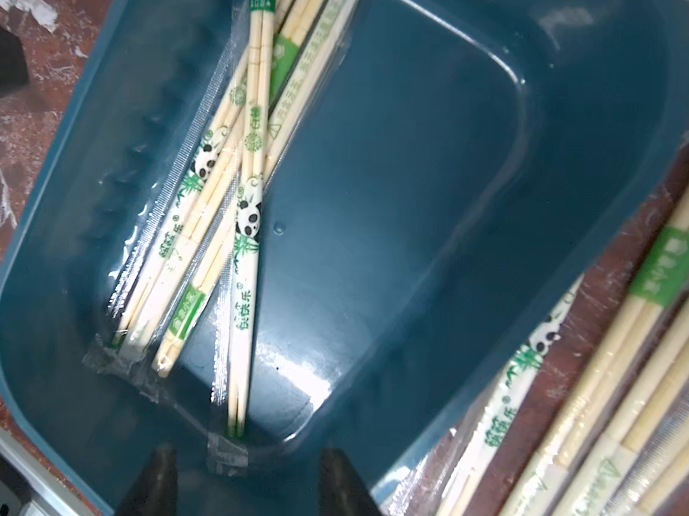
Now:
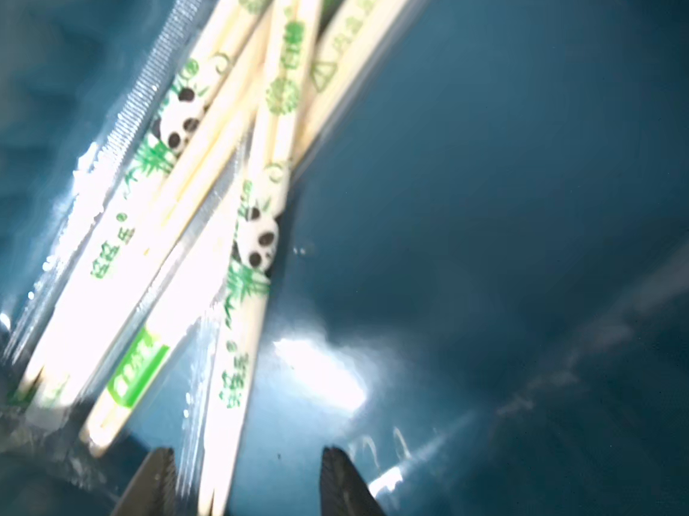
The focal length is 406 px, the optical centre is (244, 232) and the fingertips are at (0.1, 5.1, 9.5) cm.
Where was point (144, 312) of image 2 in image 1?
[190, 275]
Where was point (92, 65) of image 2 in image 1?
[160, 138]
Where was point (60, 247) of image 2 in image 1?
[142, 240]
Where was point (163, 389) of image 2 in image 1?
[202, 330]
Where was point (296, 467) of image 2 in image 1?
[285, 378]
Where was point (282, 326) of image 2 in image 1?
[269, 277]
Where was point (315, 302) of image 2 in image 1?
[285, 260]
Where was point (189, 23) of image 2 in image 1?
[207, 113]
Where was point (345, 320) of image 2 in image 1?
[302, 270]
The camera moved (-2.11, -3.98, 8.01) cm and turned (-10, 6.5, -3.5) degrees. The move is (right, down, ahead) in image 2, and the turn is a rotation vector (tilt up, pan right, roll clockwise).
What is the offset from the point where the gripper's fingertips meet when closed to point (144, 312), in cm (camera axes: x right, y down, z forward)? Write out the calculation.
Match in image 1: (190, 275)
Lens distortion: small
With the camera's turn undone = (190, 275) rotated by (10, -6.5, 3.5) degrees = (142, 199)
Shift in y = 199 - 312 = -113 px
Pixels from centre = 199 - 232 = -33 px
Depth = (focal length * move down - pixels from centre * move ahead) / shift = (406 * (-3.98) - (-33) * 8.01) / (-113) = (-1615.88 - (-264.33)) / (-113) = -1351.55 / (-113) = 12.0 cm
Right of the camera ~ -3.0 cm
Down from the camera ~ 2.2 cm
From the fingertips = (right, down, depth) - fingertips = (-3.0, 2.2, 12.0) - (0.1, 5.1, 9.5) = (-3.1, -2.9, 2.5) cm
Would closing now pinch that exact spot? no
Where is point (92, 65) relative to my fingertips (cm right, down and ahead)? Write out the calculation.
Match in image 1: (160, 138)
Lens distortion: small, but non-square pixels can throw off triangulation
Depth by eye ~ 10.1 cm
Right of the camera ~ -3.8 cm
Down from the camera ~ -3.9 cm
From the fingertips = (right, down, depth) - fingertips = (-3.8, -3.9, 10.1) - (0.1, 5.1, 9.5) = (-3.9, -9.0, 0.6) cm
Would closing now pinch that exact spot? no
